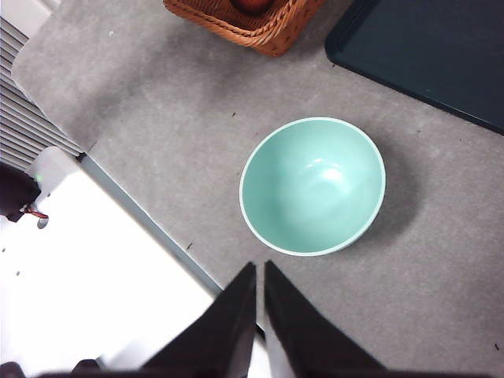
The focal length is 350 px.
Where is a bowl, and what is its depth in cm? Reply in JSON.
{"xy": [313, 186], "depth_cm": 33.6}
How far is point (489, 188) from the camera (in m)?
0.29
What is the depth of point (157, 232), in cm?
39.5
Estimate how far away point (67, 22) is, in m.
0.62
